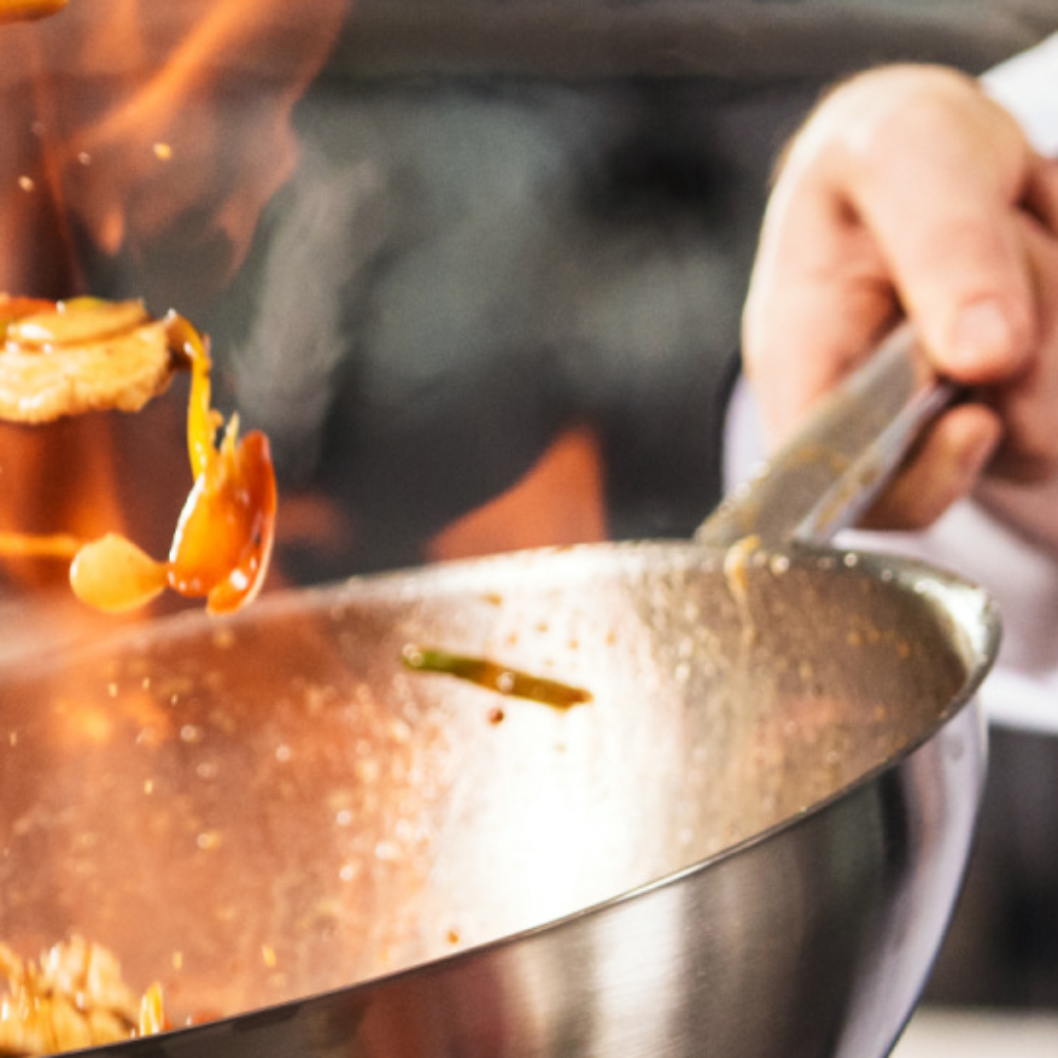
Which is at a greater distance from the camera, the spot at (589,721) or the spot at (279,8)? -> spot at (279,8)
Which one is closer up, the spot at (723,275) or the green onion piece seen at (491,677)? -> green onion piece seen at (491,677)
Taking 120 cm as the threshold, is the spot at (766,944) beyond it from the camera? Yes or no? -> no
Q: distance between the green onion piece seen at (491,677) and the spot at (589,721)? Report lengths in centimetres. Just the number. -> 2.4
